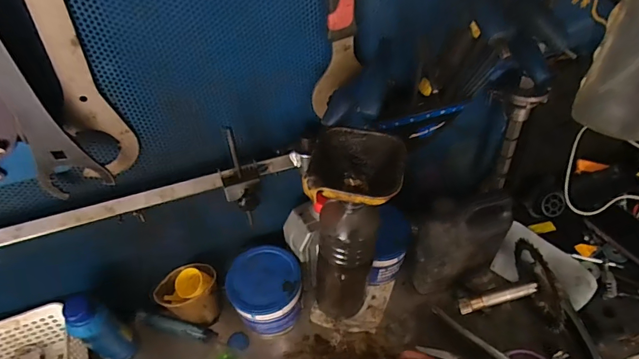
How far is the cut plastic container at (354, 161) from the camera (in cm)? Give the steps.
Edge pixels: (302, 175), (404, 175)
Real span ≈ 10.8 cm
Span in the image = 404 - 302 = 102 px
Focal length ≈ 410 px
Distance from the camera = focal length * real span / span in the image = 410 * 10.8 / 102 = 43.4 cm
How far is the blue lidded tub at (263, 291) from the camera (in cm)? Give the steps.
Edge pixels: (264, 245), (264, 337)
Real span ≈ 13.7 cm
Span in the image = 337 - 245 = 92 px
Distance from the camera = focal length * real span / span in the image = 410 * 13.7 / 92 = 61.1 cm
